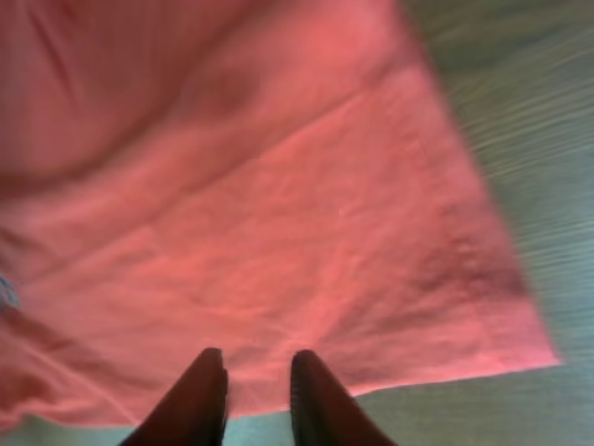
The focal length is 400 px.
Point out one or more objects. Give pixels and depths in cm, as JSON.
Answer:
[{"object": "shirt", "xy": [175, 186], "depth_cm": 21.4}]

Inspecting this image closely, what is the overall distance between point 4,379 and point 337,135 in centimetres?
33.8

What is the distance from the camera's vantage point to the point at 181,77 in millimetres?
193

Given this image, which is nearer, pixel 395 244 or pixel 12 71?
pixel 395 244

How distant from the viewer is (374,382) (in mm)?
215

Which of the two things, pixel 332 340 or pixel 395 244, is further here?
pixel 332 340

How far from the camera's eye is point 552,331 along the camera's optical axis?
177 millimetres

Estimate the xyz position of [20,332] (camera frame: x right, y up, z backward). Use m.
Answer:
(-0.211, -0.084, -0.286)

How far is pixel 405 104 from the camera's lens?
166 mm

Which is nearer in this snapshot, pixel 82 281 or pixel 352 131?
pixel 352 131

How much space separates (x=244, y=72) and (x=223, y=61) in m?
0.012

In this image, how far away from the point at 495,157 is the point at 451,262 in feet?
0.154

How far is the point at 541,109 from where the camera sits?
0.499ft

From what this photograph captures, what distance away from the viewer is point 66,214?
0.235 meters

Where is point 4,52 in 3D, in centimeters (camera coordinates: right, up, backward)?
(-16.7, 9.8, -21.2)

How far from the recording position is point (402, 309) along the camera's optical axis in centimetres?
19.5

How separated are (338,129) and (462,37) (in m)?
0.056

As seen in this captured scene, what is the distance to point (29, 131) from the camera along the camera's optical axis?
8.89 inches
